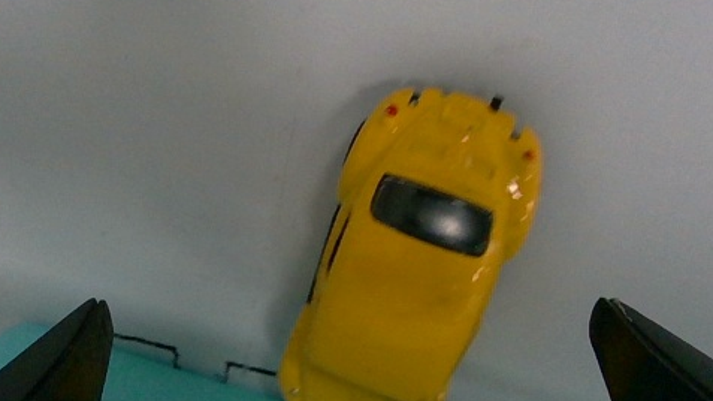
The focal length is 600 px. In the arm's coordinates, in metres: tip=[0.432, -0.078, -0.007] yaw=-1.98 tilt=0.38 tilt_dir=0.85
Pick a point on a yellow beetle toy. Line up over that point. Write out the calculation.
Yellow beetle toy: pixel (416, 276)
Where the gripper would land: (376, 231)
Gap right in the picture ≈ 0.010 m
Gap up in the picture ≈ -0.008 m
Picture right, in the arm's axes = (cos(yaw), sin(yaw)) = (cos(-1.98), sin(-1.98)) = (-0.398, -0.917)
Picture up, in the arm's axes = (-sin(yaw), cos(yaw)) = (0.917, -0.398)
Move = gap right · picture right + gap up · picture up = 0.010 · (-0.398, -0.917) + (-0.008) · (0.917, -0.398) = (-0.011, -0.006) m
Target = tip + move = (0.432, -0.078) + (-0.011, -0.006) = (0.421, -0.084) m
Distance to move = √((-0.011)² + (-0.006)²) = 0.013 m
Lined up before moving (within 0.02 m)? 0.013 < 0.02, so yes
